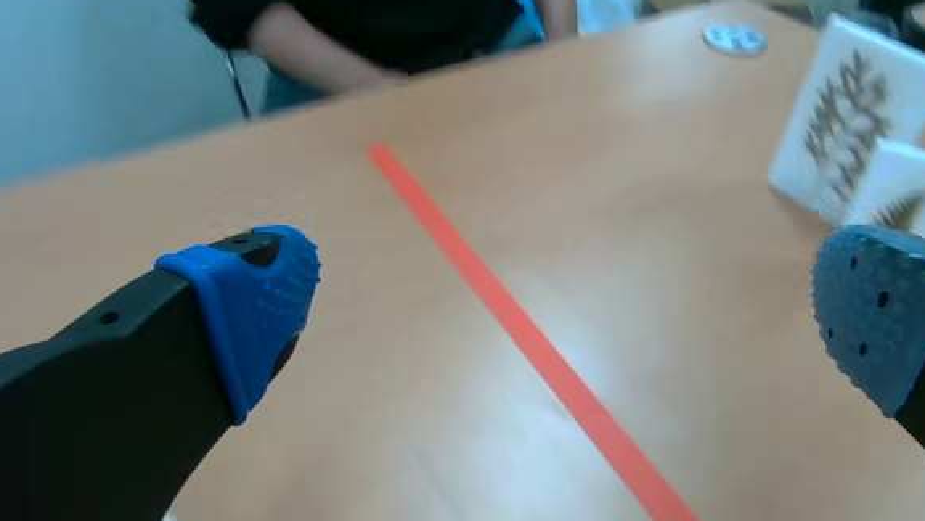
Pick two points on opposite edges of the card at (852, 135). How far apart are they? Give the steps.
Actual size ≈ 14.4 cm
Opposite edges: (819, 211), (895, 43)
Size in the image = √((895 - 819)² + (211 - 43)²) = 184 px
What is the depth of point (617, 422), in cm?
37.1
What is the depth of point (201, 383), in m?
0.086
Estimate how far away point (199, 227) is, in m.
0.483
